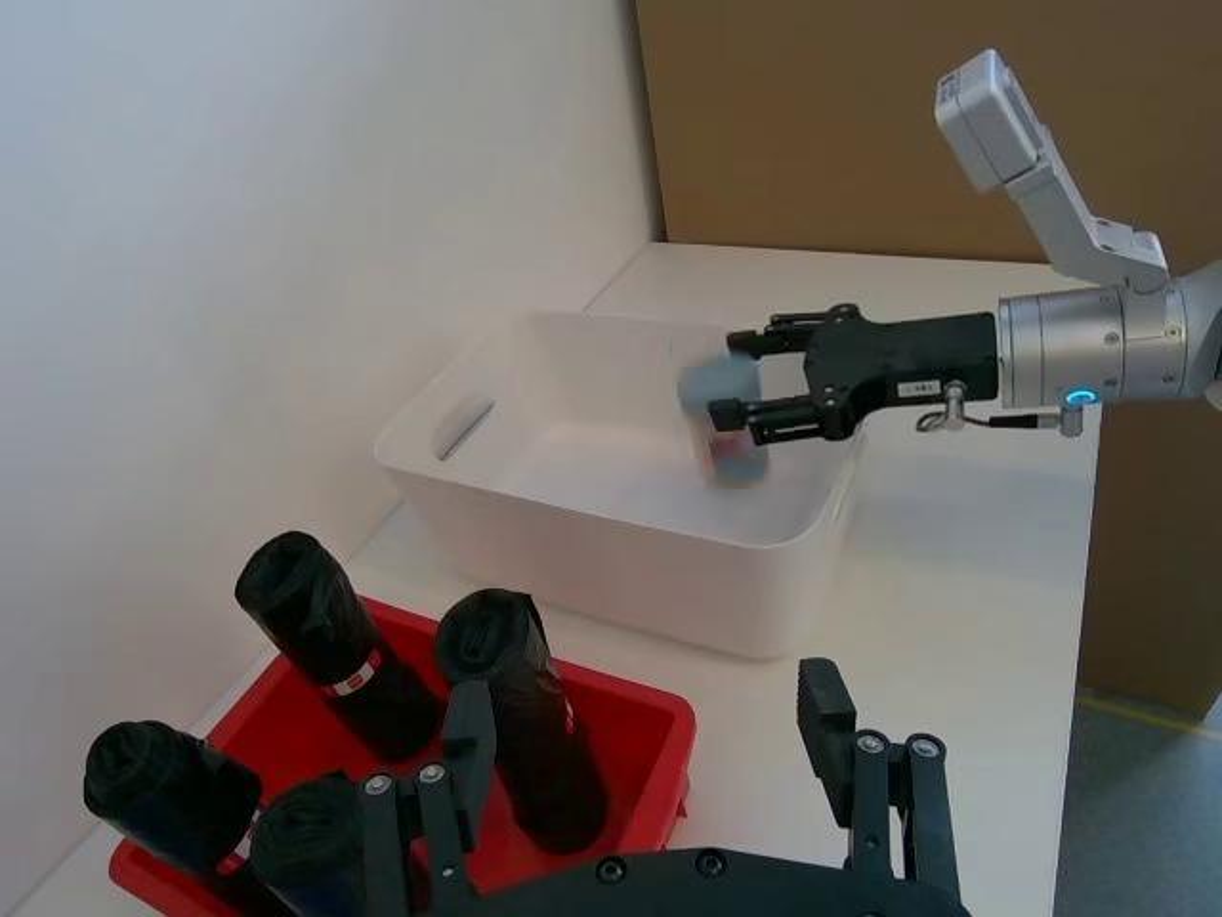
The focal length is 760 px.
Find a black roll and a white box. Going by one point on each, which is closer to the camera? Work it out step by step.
Black roll: pixel (489, 639), depth ≈ 30.3 cm
White box: pixel (545, 463), depth ≈ 62.8 cm
Comparison: 30.3 < 62.8
Closer to the camera: black roll
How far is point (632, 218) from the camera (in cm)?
89.4
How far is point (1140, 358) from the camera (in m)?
0.344
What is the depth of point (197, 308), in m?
0.450
